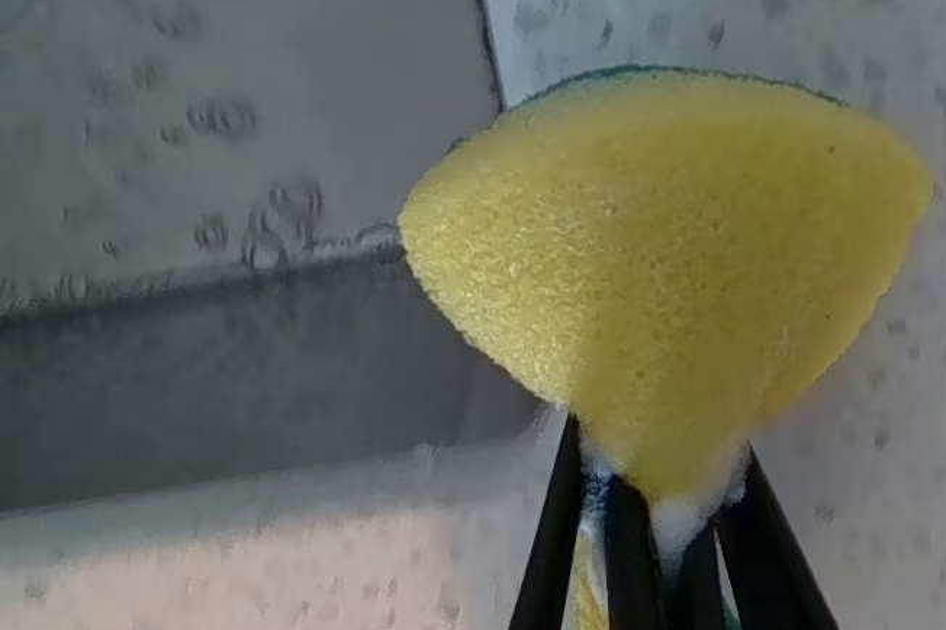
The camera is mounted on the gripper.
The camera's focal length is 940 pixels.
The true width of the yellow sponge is four centimetres.
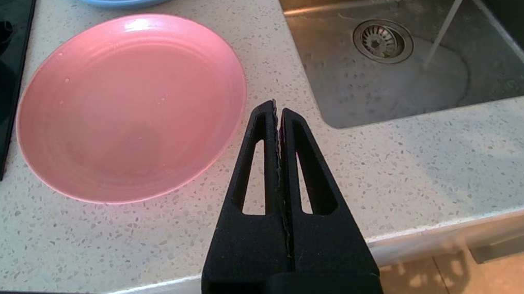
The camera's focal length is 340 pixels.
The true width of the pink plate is twenty centimetres.
